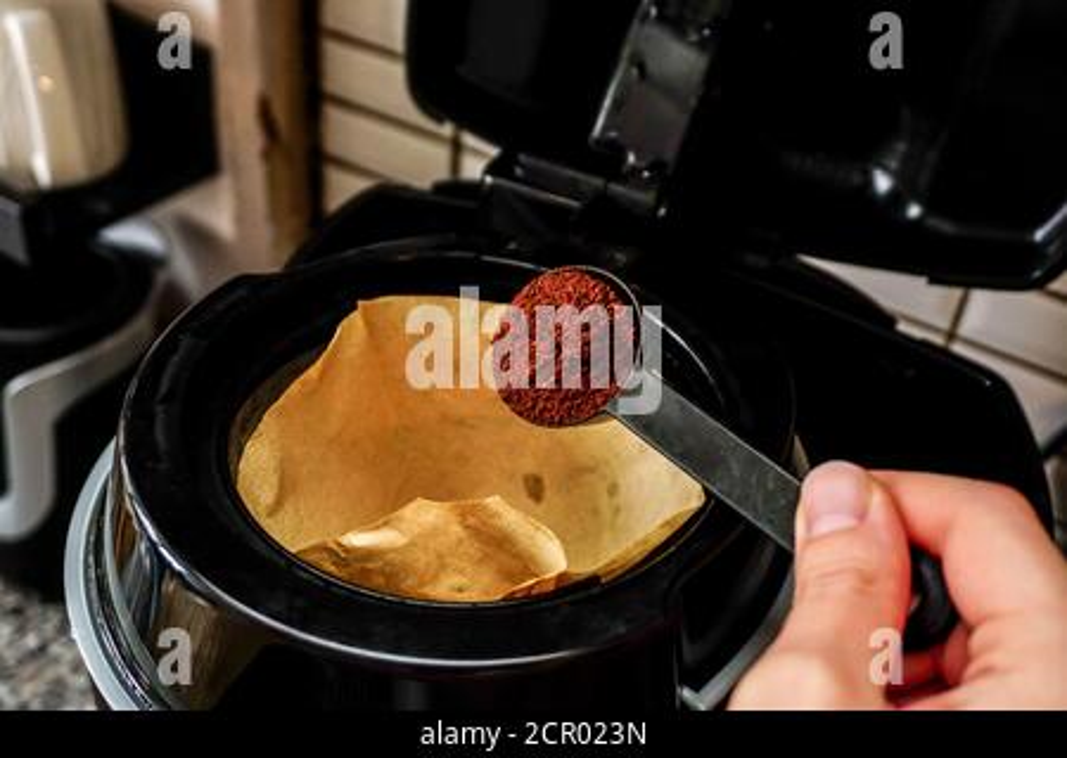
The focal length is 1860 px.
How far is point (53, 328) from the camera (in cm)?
66.2
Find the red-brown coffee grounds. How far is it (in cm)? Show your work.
Pixel: (591, 332)
Endpoints: (541, 425), (582, 271)
Span in the image = sqrt((582 - 541)^2 + (425 - 271)^2) = 159 px
Actual span: about 3.8 cm
Depth = focal length * actual span / span in the image = 1860 * 3.8 / 159 = 44.5 cm
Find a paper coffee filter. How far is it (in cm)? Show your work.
Pixel: (446, 467)
Endpoints: (257, 429), (688, 515)
Span in the image = sqrt((688 - 257)^2 + (515 - 429)^2) = 439 px
Actual span: about 11.3 cm
Depth = focal length * actual span / span in the image = 1860 * 11.3 / 439 = 47.9 cm
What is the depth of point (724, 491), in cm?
40.6
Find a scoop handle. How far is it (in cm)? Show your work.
Pixel: (928, 605)
Endpoints: (928, 553), (928, 647)
Span in the image = 647 - 553 = 94 px
Actual span: about 2.1 cm
Depth = focal length * actual span / span in the image = 1860 * 2.1 / 94 = 41.6 cm
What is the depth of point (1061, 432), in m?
0.583
